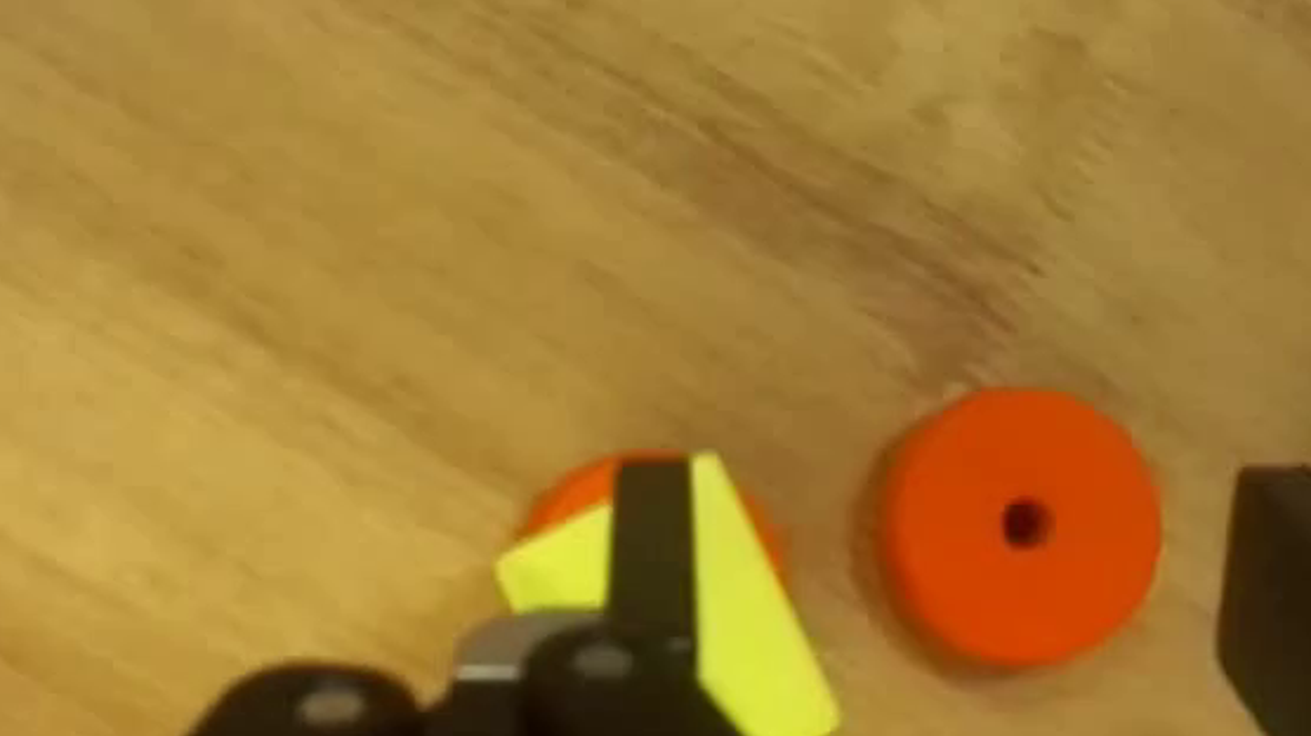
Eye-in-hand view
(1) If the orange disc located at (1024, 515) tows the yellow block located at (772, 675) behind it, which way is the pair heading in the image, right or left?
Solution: Right.
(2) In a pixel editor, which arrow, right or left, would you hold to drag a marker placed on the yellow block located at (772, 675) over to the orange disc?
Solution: Right.
